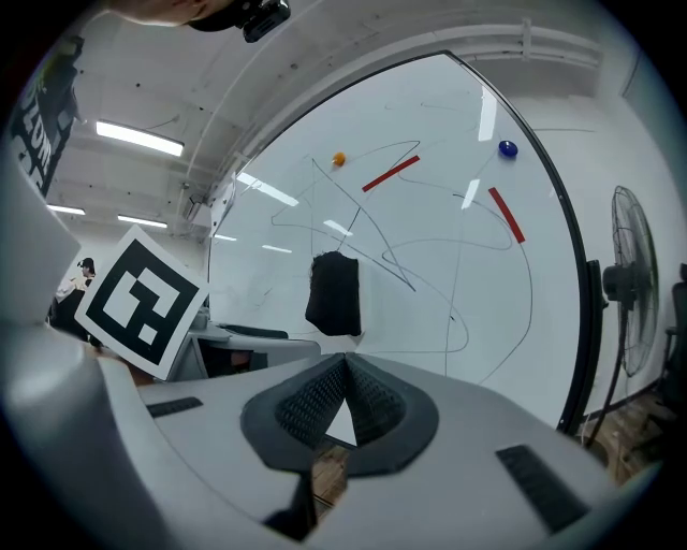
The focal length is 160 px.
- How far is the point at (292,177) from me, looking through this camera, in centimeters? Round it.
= 37
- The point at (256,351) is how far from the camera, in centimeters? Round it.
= 10
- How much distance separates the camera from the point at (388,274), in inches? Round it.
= 9
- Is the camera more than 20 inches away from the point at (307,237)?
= no
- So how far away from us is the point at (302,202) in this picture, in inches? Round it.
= 13
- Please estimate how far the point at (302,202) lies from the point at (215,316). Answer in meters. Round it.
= 0.68
